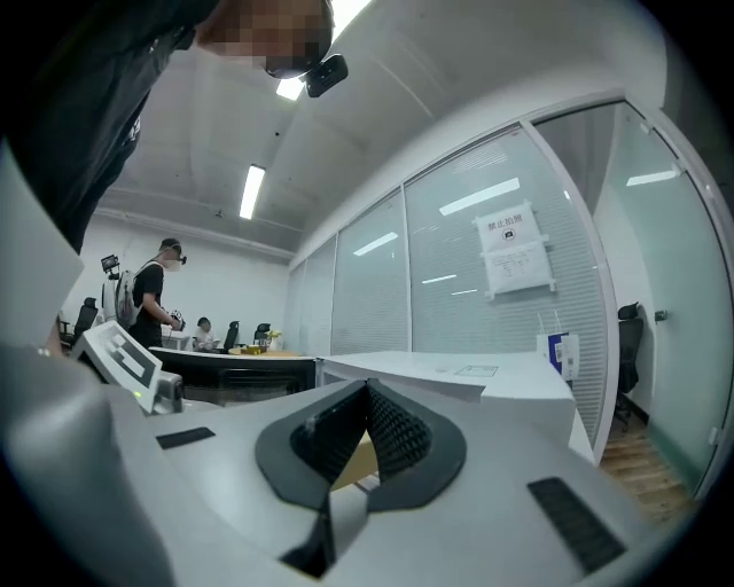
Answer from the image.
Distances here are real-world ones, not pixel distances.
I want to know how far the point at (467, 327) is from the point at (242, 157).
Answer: About 3.65 m, straight-line.
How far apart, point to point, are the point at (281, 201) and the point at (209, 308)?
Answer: I get 2.52 m.
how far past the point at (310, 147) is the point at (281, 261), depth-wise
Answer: It's 1.72 m deeper.
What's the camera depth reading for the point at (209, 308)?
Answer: About 2.62 m.
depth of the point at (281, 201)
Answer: 2.97 m or so.
